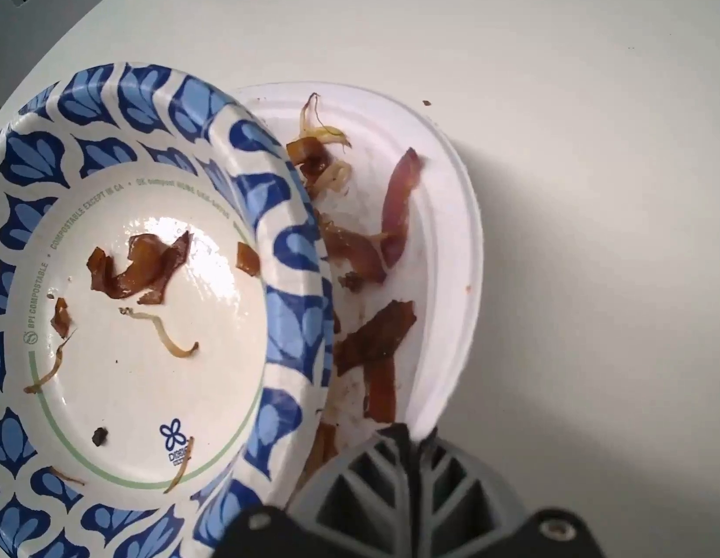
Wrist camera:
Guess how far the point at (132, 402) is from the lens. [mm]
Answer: 166 mm.
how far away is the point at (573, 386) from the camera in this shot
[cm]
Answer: 15.0 cm.
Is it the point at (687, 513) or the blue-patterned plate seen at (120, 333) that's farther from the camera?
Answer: The blue-patterned plate seen at (120, 333).
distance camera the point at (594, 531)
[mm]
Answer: 126 mm.
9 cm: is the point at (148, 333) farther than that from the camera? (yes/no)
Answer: Yes.
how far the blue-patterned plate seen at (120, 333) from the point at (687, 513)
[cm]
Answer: 22.8 cm.
